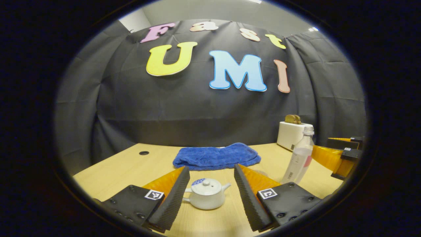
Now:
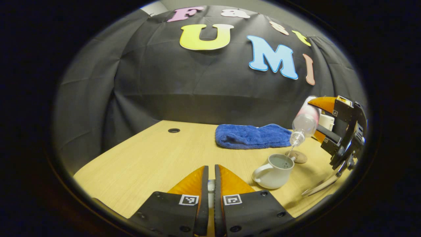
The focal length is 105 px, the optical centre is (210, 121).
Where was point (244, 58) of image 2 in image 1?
[206, 77]
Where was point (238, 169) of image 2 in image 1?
hidden
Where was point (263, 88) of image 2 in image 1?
[226, 106]
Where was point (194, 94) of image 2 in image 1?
[160, 119]
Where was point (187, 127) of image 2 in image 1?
[156, 150]
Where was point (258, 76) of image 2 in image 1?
[220, 95]
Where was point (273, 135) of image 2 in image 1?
[232, 156]
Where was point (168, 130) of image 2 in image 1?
[139, 153]
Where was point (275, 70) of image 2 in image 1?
[238, 86]
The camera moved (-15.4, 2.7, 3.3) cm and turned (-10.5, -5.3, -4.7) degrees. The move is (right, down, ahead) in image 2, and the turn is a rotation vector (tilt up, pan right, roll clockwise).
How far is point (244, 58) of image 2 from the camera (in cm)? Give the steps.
Match in image 1: (206, 77)
Lens distortion: too large to triangulate
Estimated depth: about 49.9 cm
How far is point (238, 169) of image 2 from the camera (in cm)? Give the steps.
Match in image 1: hidden, so can't triangulate
Estimated depth: about 25.5 cm
